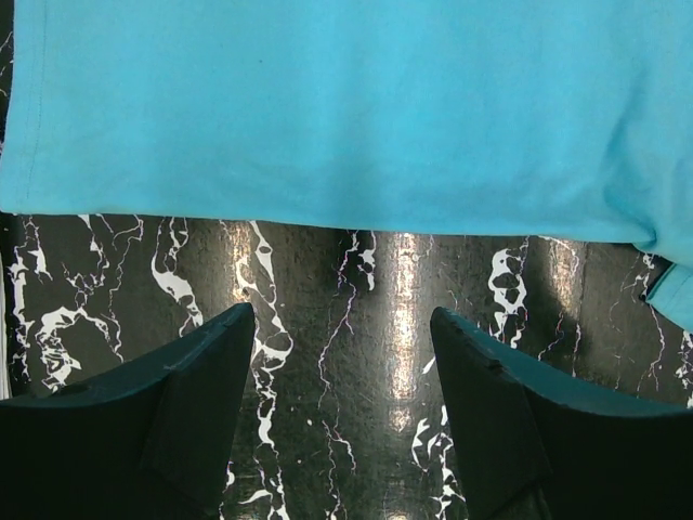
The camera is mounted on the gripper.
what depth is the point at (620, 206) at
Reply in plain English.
Roughly 265 millimetres from the viewpoint.
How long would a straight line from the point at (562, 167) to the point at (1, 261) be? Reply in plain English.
That's roughly 362 millimetres.
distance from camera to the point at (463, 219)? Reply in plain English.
267 millimetres or so.
